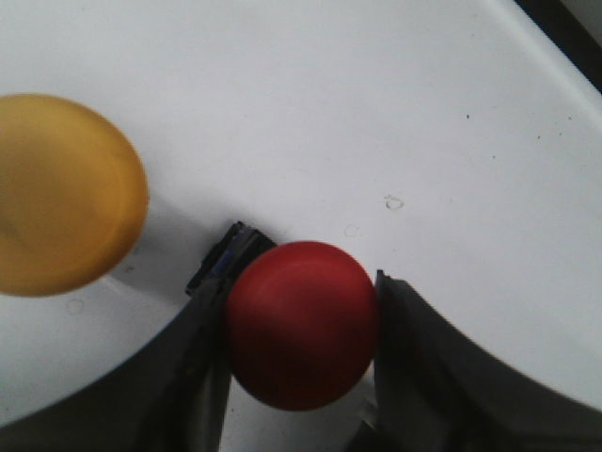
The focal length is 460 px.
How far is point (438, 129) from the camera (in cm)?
20.8
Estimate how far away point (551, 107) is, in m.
0.23
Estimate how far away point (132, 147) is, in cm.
9.4
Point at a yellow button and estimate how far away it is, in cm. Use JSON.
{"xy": [73, 193], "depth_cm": 8.7}
